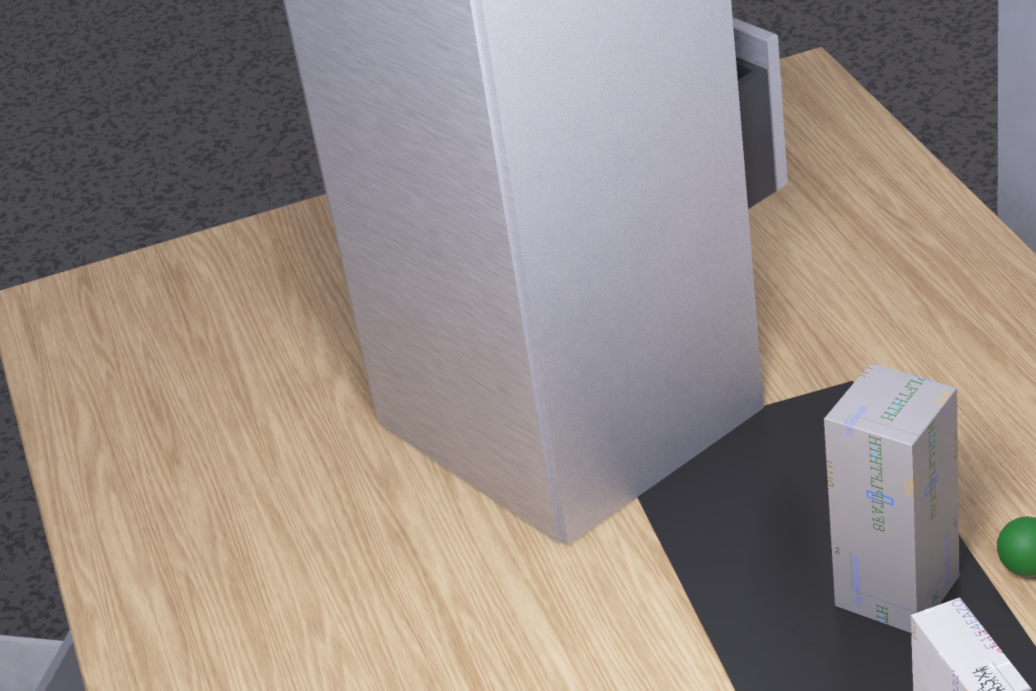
In camera coordinates, the point at (872,552) has a depth of 1.6 meters.
Going straight from the ball @ (1018,546) to the point at (736,5) covers 2.5 meters.
The depth at the ball @ (1018,546) is 1.6 meters.
As for the box @ (893,494) and the point at (736,5), the farther away is the point at (736,5).
